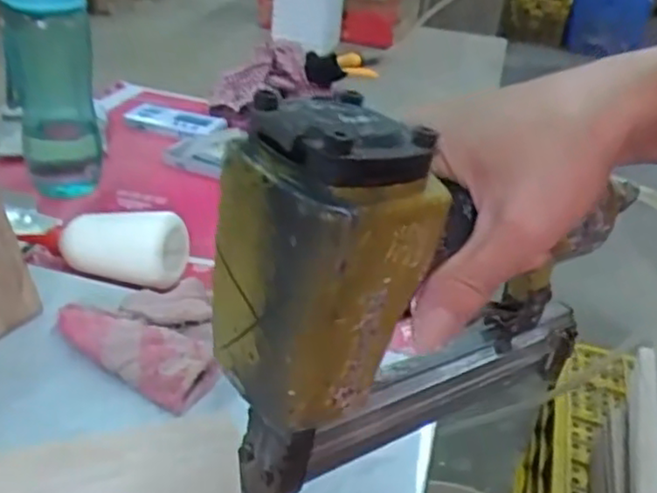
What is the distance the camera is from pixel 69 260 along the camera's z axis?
2.003 ft

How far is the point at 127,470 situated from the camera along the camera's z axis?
30.6 centimetres

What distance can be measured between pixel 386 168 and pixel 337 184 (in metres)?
0.017

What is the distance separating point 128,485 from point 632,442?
694 millimetres

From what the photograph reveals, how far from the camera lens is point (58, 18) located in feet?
2.184

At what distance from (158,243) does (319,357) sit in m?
0.382

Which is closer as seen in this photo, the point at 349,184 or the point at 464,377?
the point at 349,184

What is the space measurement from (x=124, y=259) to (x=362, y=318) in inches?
16.11

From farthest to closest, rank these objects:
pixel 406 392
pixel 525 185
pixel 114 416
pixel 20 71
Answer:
pixel 20 71
pixel 114 416
pixel 406 392
pixel 525 185

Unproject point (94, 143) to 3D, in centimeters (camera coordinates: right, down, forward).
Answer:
(-25.7, -11.3, 76.8)

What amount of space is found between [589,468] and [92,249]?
745mm

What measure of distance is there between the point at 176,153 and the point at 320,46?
730 millimetres

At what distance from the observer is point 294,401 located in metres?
0.227

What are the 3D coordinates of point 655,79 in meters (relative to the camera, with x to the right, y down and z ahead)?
(0.125, -0.064, 0.262)

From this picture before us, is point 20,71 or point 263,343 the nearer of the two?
point 263,343

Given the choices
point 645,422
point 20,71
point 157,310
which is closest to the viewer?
point 157,310

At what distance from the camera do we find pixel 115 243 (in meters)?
0.587

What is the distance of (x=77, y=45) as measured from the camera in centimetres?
69.3

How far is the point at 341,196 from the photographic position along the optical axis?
0.197 m

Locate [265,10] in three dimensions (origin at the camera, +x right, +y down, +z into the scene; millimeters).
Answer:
(-134, -499, 1461)

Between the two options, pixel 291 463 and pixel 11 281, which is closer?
pixel 291 463

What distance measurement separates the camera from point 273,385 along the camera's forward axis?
228 millimetres

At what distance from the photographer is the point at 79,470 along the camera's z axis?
0.303 m
